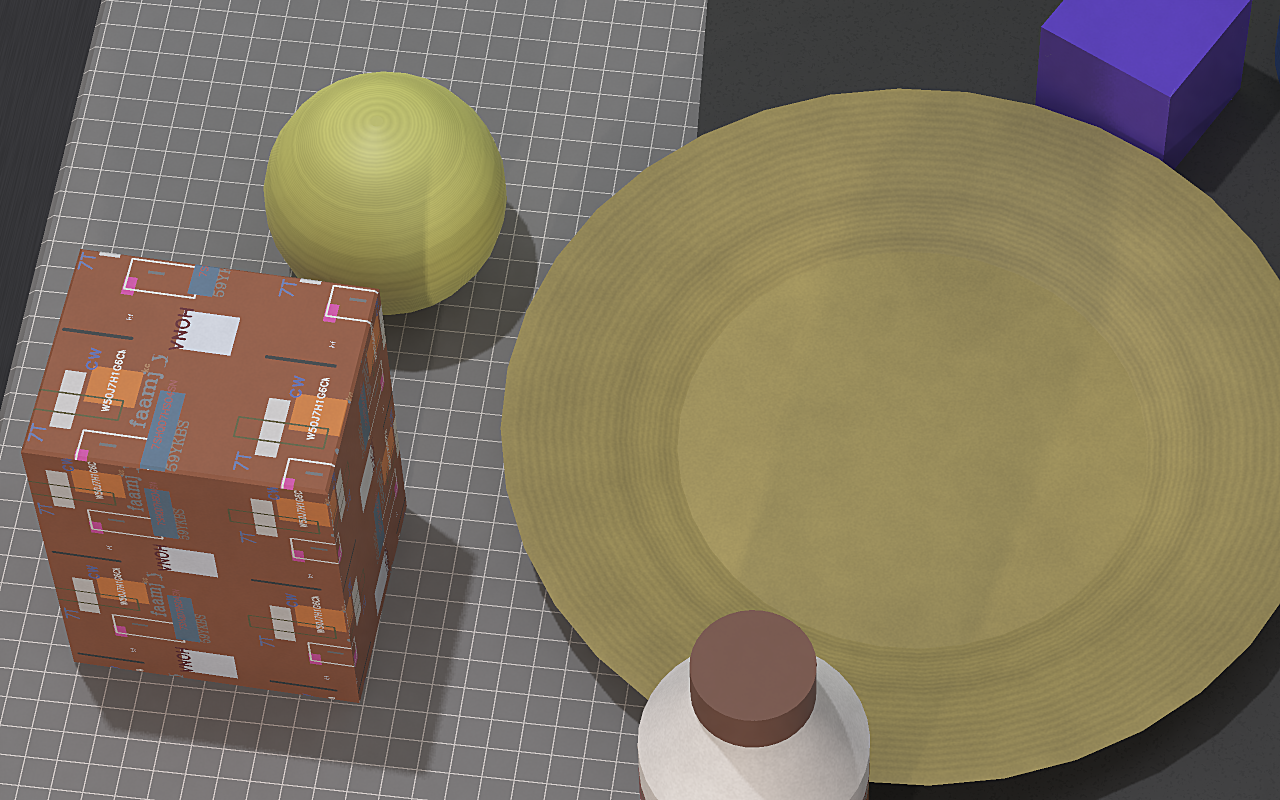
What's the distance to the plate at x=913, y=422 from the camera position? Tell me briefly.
Approximately 128 centimetres.
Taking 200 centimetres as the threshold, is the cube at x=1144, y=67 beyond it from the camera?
No
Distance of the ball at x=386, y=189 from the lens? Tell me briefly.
Around 126 centimetres.
